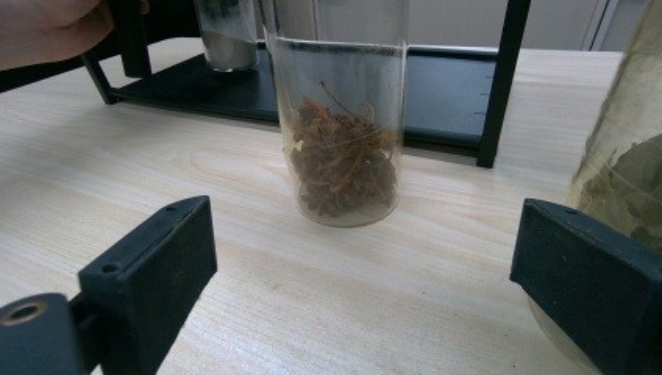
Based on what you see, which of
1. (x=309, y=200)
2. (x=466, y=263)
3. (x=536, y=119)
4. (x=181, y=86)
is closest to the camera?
(x=466, y=263)

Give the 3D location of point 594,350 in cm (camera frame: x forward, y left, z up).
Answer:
(7.1, -5.5, -3.4)

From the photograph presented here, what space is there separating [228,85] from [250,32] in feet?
0.20

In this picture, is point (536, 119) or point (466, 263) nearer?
point (466, 263)

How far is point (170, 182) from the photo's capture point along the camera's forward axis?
9.33 inches

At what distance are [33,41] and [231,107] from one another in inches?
6.17

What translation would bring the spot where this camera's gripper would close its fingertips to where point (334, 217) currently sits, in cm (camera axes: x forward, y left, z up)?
(7.3, 0.6, -1.0)

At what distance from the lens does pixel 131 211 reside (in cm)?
21.3

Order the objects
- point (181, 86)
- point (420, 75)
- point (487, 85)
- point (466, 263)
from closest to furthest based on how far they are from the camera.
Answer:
point (466, 263) < point (487, 85) < point (420, 75) < point (181, 86)

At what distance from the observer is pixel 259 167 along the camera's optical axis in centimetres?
24.3

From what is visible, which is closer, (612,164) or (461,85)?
(612,164)

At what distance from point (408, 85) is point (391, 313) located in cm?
24.2

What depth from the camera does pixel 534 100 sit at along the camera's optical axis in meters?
0.30

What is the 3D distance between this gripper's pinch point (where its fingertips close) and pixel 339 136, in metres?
0.06

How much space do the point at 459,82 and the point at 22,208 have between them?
363mm

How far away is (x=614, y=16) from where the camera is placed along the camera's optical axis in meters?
1.22

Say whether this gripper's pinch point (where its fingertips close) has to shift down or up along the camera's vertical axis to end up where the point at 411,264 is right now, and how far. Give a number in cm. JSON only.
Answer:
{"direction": "down", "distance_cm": 3.1}

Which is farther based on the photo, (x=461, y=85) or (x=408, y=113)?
(x=461, y=85)

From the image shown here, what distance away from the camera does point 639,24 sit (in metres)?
0.09

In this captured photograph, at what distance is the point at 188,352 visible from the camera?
0.448 feet

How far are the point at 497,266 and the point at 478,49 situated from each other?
345 mm

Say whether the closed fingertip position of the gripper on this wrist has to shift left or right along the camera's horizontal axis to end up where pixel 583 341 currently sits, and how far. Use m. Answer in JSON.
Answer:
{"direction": "right", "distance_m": 0.046}

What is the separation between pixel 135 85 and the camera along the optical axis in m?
0.39

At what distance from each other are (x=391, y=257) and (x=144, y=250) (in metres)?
0.12

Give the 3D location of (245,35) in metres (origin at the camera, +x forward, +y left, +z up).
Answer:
(0.357, 0.089, 0.161)

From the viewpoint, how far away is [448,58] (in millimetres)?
377

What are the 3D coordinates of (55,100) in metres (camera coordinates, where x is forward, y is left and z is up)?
(0.396, 0.324, 0.102)
